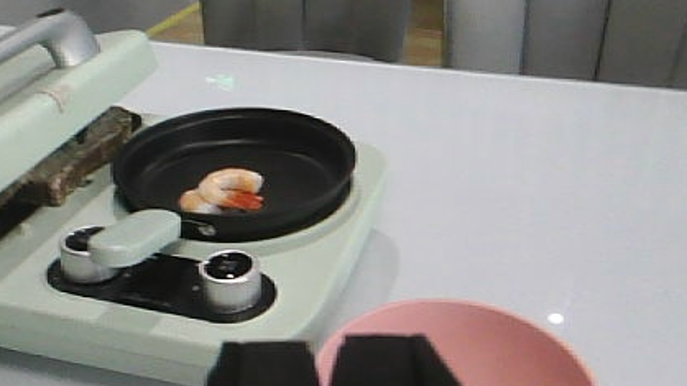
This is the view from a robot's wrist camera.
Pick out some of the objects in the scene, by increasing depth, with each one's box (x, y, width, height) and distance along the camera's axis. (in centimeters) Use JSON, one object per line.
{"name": "shrimp", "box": [179, 189, 43, 25], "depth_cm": 51.7}
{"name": "shrimp", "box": [197, 168, 66, 42], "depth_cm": 52.3}
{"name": "black frying pan", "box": [112, 108, 245, 133], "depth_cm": 58.0}

